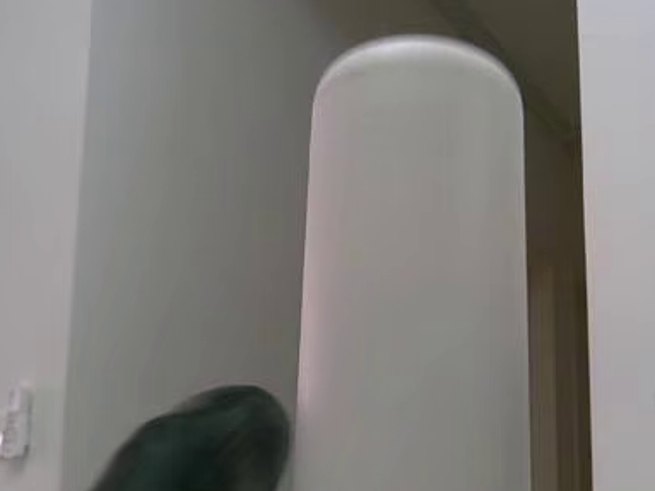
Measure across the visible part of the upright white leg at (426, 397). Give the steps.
True span ≈ 3.4 cm
Opposite edges: (298, 397), (527, 397)
Apparent span = 527 - 298 = 229 px
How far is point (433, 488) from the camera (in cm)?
8.9
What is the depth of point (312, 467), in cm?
9.9
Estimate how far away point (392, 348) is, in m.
0.092
